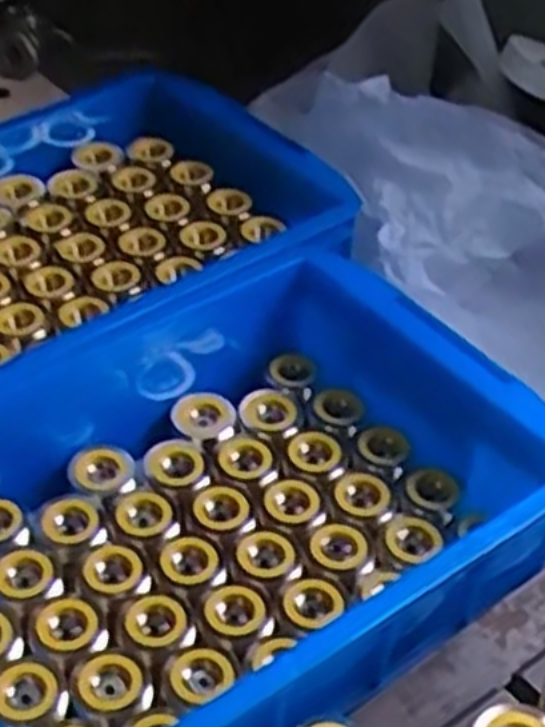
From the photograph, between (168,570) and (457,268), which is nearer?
(168,570)

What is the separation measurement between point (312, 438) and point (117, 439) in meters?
0.12

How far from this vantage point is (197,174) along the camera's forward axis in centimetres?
76.0

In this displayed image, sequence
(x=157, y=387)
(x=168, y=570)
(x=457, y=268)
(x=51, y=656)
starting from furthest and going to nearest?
(x=457, y=268), (x=157, y=387), (x=168, y=570), (x=51, y=656)

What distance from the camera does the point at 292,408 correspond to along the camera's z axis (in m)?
0.65

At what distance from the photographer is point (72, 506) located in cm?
57.3

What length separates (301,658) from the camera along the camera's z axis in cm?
42.7

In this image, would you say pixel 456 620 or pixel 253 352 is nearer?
pixel 456 620

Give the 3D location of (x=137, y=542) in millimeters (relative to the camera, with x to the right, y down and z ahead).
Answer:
(-76, 101, 561)

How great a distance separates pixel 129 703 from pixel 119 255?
1.067 ft

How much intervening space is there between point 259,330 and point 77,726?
0.29 metres

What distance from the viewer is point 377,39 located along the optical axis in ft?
2.87

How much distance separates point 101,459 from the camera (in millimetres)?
596

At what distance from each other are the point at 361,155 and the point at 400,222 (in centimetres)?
5.5

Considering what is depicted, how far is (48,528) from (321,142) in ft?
1.12

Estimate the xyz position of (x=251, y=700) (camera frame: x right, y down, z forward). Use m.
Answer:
(-0.009, 0.141, 0.412)

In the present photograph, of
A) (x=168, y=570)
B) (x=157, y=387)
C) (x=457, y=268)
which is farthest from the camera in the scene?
(x=457, y=268)

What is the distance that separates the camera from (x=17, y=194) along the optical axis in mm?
730

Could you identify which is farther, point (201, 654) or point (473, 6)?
point (473, 6)

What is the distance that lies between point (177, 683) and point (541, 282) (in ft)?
1.35

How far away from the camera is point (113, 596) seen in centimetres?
53.0

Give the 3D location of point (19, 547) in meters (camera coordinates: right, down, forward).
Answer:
(-0.141, 0.102, 0.547)

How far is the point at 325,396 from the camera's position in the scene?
651 mm
